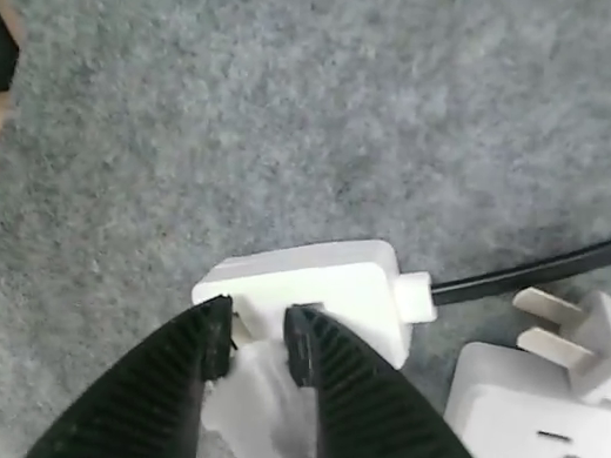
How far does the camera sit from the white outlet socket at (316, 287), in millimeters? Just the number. 116
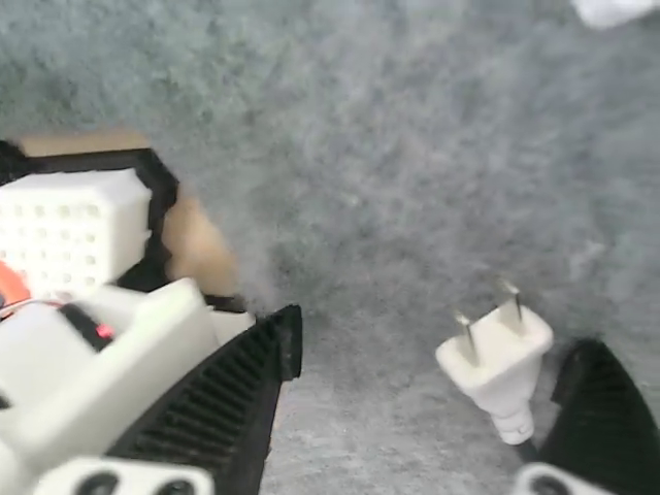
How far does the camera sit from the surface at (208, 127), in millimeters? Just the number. 122
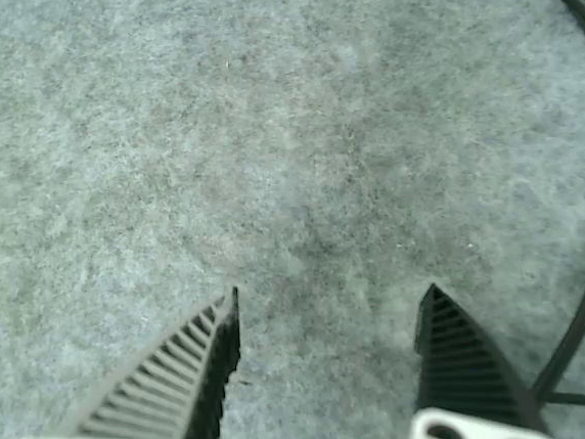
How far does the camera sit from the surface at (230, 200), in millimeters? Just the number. 169
